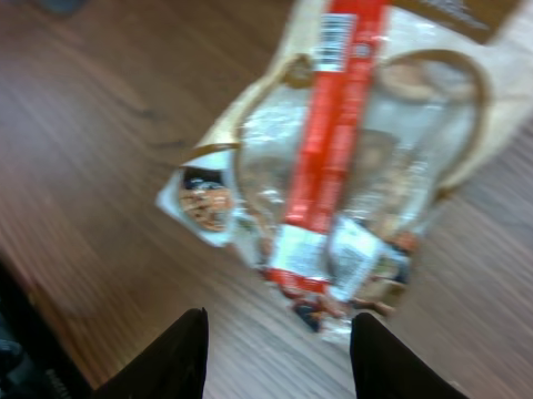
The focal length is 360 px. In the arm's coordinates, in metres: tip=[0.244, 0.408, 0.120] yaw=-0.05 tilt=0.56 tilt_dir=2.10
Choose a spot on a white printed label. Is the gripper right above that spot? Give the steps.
White printed label: pixel (355, 245)
Where the gripper would land: (344, 269)
Error right in the picture ≈ 0.005 m
Error up in the picture ≈ 0.013 m
Picture right, in the arm's axes = (cos(yaw), sin(yaw)) = (cos(-0.05), sin(-0.05)) = (0.999, -0.050)
Picture up, in the arm's axes = (-sin(yaw), cos(yaw)) = (0.050, 0.999)
Move = error right · picture right + error up · picture up = 0.005 · (0.999, -0.050) + 0.013 · (0.050, 0.999) = (0.006, 0.013) m
New position = tip + move = (0.244, 0.408) + (0.006, 0.013) = (0.250, 0.421) m
Distance to move = √(0.006² + 0.013²) = 0.014 m
Lined up (within 0.02 m)? 0.014 < 0.02, so yes
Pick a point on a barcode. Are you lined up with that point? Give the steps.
Barcode: pixel (338, 22)
Where the gripper would land: (344, 269)
Error right in the picture ≈ -0.003 m
Error up in the picture ≈ 0.131 m
Picture right, in the arm's axes = (cos(yaw), sin(yaw)) = (cos(-0.05), sin(-0.05)) = (0.999, -0.050)
Picture up, in the arm's axes = (-sin(yaw), cos(yaw)) = (0.050, 0.999)
Move = error right · picture right + error up · picture up = -0.003 · (0.999, -0.050) + 0.131 · (0.050, 0.999) = (0.004, 0.131) m
New position = tip + move = (0.244, 0.408) + (0.004, 0.131) = (0.248, 0.539) m
Distance to move = √(0.004² + 0.131²) = 0.131 m
Lined up (within 0.02 m)? 0.131 ≥ 0.02, so no
